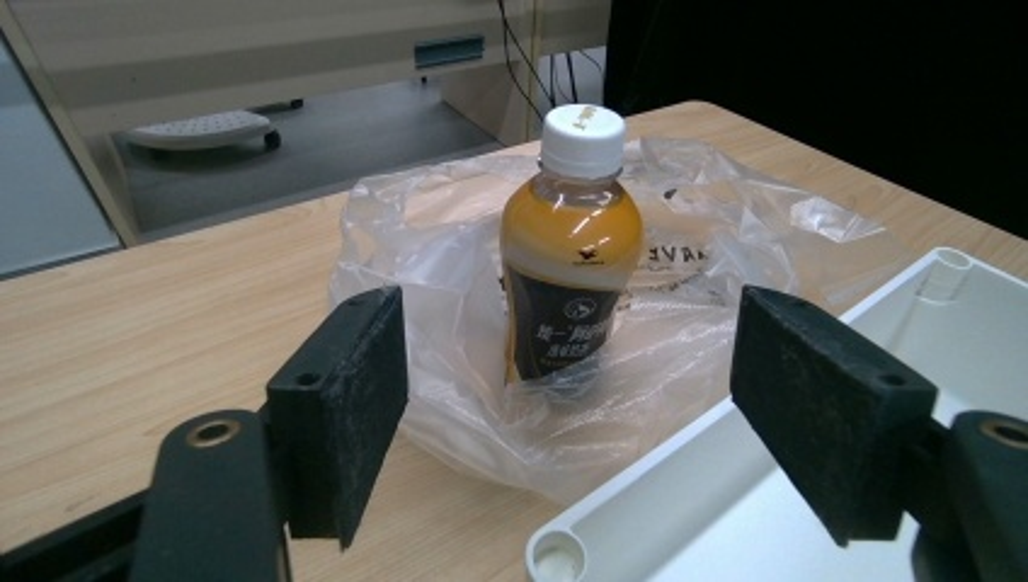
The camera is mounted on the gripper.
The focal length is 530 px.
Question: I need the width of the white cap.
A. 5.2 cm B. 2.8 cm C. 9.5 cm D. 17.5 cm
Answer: B.

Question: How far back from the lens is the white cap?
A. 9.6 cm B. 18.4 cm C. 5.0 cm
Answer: B.

